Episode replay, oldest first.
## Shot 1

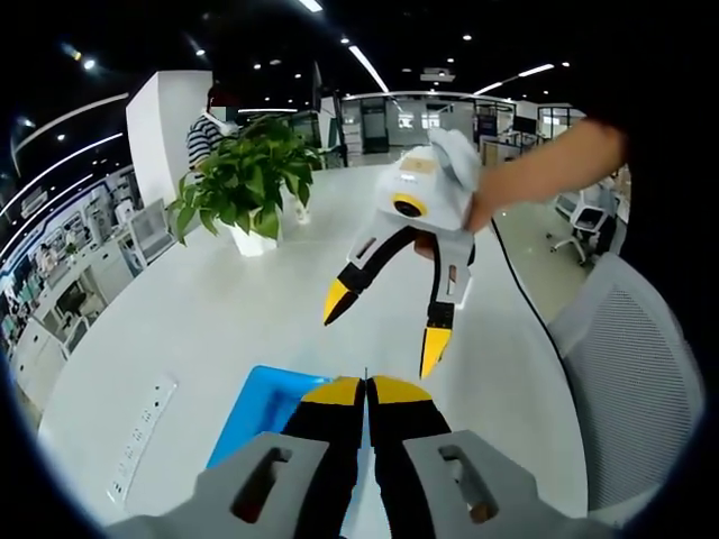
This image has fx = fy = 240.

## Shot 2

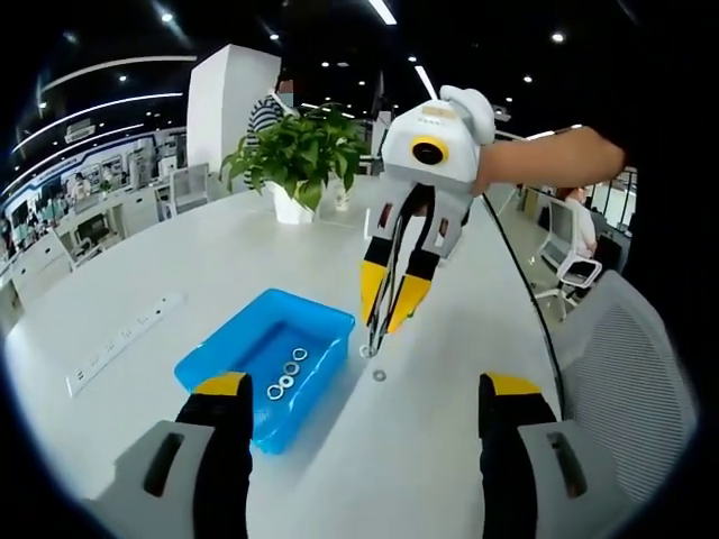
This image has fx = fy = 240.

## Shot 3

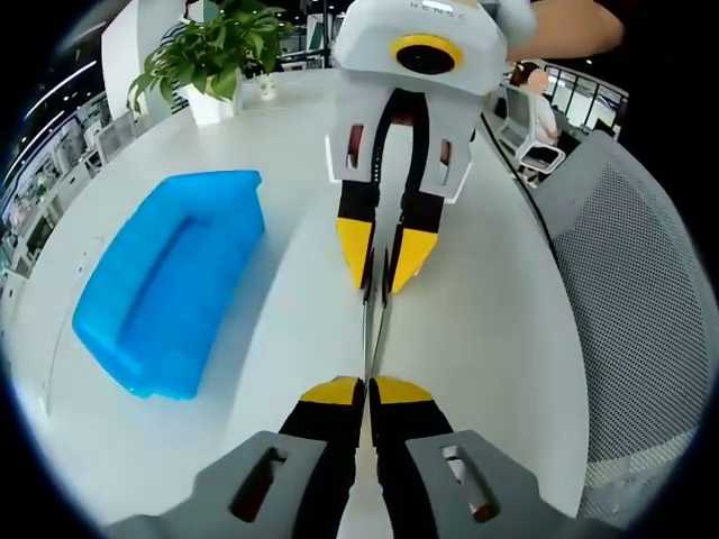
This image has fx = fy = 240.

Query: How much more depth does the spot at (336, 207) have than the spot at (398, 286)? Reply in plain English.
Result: Something like 6.3cm.
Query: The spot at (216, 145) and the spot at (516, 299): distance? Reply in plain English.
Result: Best guess: 47.7cm.
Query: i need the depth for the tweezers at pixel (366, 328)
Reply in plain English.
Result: Its depth is about 14.4cm.
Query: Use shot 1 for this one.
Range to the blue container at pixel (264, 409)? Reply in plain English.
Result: I'd estimate 23.3cm.
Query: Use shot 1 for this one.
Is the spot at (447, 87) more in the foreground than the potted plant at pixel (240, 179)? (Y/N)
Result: N
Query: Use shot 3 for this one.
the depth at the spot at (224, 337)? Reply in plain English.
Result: The depth is 13.1cm.
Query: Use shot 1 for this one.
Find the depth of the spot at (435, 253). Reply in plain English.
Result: That's 20.8cm.
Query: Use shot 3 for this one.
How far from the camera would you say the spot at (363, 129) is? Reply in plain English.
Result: About 11.4cm.
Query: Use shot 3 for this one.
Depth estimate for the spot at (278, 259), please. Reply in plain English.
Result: Looks like 17.2cm.
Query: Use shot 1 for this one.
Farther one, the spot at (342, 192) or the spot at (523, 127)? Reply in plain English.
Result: The spot at (523, 127), by depth.
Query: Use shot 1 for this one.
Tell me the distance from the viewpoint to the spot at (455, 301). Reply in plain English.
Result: Roughly 19.0cm from the viewpoint.
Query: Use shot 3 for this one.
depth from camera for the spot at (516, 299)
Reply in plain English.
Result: About 16.2cm.
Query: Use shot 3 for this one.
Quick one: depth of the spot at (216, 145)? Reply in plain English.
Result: Around 31.4cm.
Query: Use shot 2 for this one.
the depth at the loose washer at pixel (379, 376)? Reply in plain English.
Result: 24.4cm.
